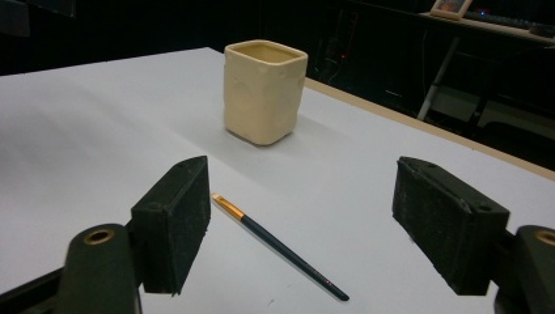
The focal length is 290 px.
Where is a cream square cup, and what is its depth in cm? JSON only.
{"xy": [263, 90], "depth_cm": 31.7}
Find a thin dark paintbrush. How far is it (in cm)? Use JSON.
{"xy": [278, 246], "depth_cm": 23.7}
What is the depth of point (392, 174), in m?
0.349
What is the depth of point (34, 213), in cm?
23.9
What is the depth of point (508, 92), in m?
0.814
